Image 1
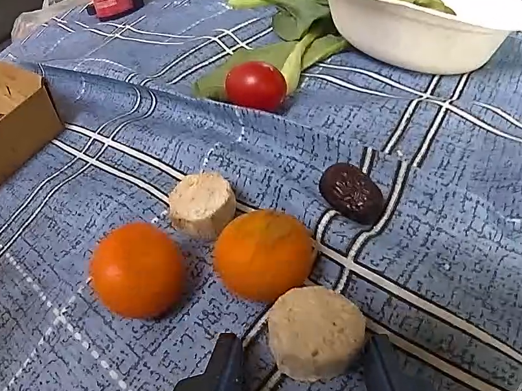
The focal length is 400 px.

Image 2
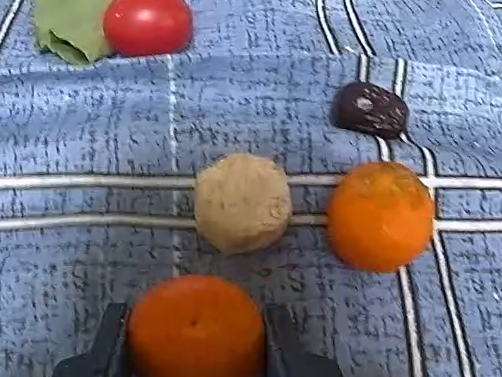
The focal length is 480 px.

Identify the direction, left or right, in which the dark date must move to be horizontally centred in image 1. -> left
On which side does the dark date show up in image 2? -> right
